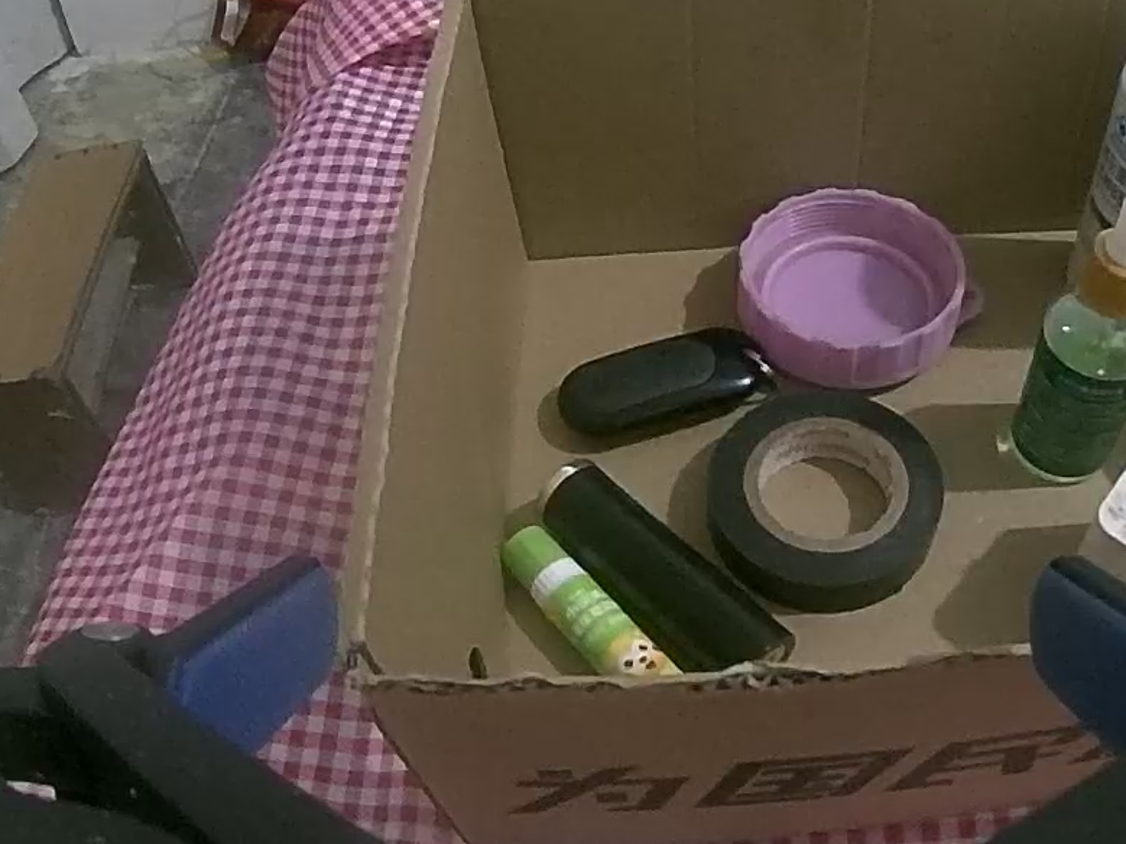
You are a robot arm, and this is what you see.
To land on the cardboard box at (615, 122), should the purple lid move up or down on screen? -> Up.
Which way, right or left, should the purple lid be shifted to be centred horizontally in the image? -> Left.
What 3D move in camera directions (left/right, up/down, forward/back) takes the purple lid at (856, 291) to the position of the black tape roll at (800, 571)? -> Left: 2.7 centimeters, down: 7.7 centimeters, back: 8.3 centimeters.
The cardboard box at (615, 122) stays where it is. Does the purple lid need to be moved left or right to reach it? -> Left.
